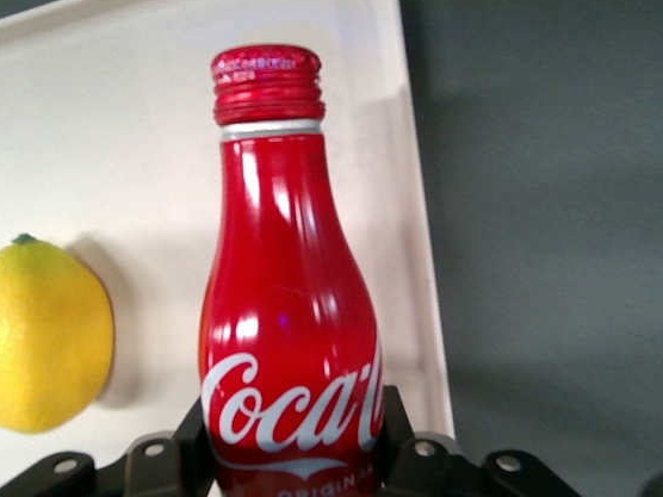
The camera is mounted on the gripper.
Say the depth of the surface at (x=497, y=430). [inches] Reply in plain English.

The distance from the camera to the surface at (x=497, y=430) is 7.3in.

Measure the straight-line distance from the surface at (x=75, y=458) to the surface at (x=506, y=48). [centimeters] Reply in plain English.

The distance separating the surface at (x=75, y=458) and the surface at (x=506, y=48) is roughly 18.2cm.

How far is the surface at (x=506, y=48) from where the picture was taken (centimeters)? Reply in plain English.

The z-distance from the camera to the surface at (x=506, y=48) is 16.5cm.

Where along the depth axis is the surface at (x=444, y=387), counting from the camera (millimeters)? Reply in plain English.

From the lens, the surface at (x=444, y=387) is about 184mm away.

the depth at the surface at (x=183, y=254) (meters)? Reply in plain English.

Looking through the camera, the surface at (x=183, y=254) is about 0.203m away.

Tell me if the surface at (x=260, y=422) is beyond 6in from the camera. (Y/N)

N

